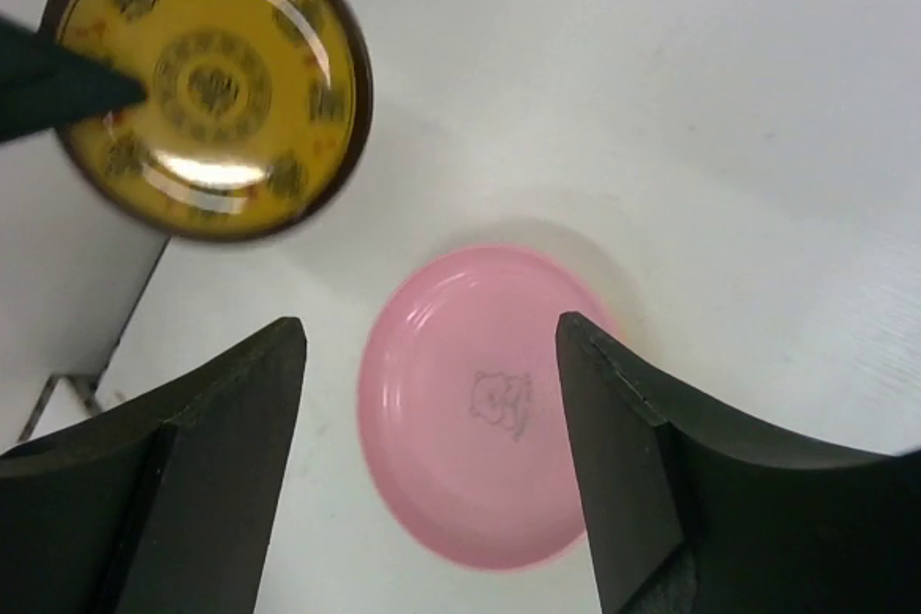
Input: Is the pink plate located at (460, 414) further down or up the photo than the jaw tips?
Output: In the photo, the pink plate located at (460, 414) appears further down.
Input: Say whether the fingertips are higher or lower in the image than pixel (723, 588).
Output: The fingertips are higher in the image.
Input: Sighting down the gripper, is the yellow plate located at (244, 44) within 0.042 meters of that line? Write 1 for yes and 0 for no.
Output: 0
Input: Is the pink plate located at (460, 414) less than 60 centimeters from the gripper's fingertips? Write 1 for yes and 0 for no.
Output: 1
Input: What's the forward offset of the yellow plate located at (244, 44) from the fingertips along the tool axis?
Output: 0.181 meters along the approach axis.
